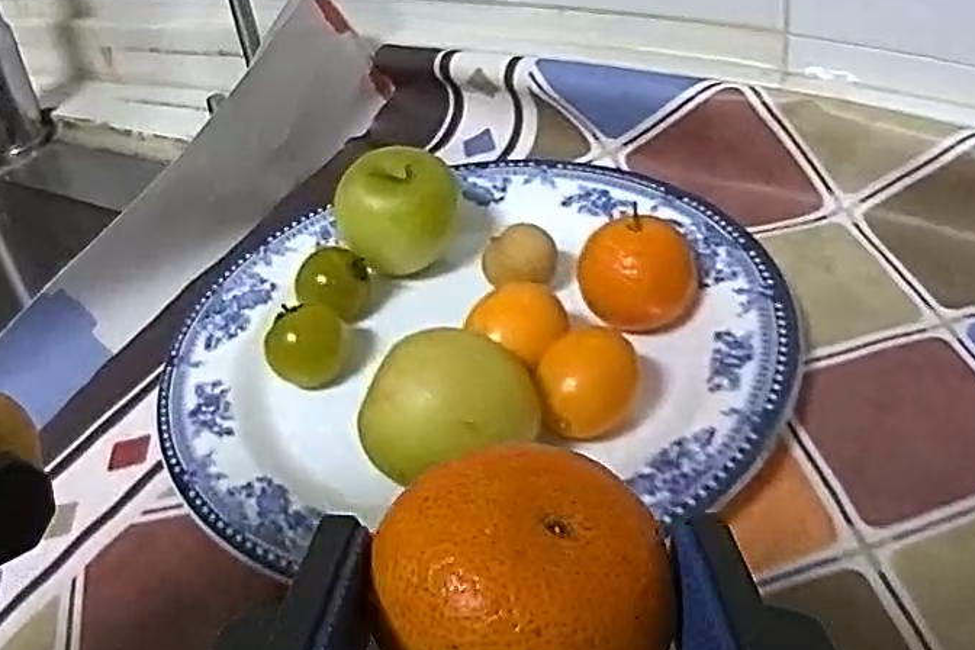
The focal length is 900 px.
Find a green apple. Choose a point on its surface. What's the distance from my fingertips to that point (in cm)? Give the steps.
Where the fingertips would meet: pixel (529, 543), depth ≈ 12.9 cm
Green apple: pixel (399, 198), depth ≈ 32.4 cm
Forward = object depth - fingertip depth = 32.4 - 12.9 = 19.5 cm
Right of the fingertips ≈ -4.6 cm
Down from the fingertips ≈ -7.2 cm
Distance = √(forward² + right² + down²) = √(19.5² + (-4.6)² + (-7.2)²) = 21.3 cm
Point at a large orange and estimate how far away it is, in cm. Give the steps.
Location: (520, 570)
Edge pixels: (373, 591), (672, 591)
Size in pixels = 672 - 373 = 299 px
True size ≈ 3.8 cm
Distance = focal length · true size / size in pixels = 900 · 3.8 / 299 = 11.4 cm
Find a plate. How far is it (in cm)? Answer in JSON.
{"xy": [261, 453], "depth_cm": 27.6}
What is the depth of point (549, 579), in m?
0.104
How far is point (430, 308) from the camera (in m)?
0.332
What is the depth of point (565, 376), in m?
0.261
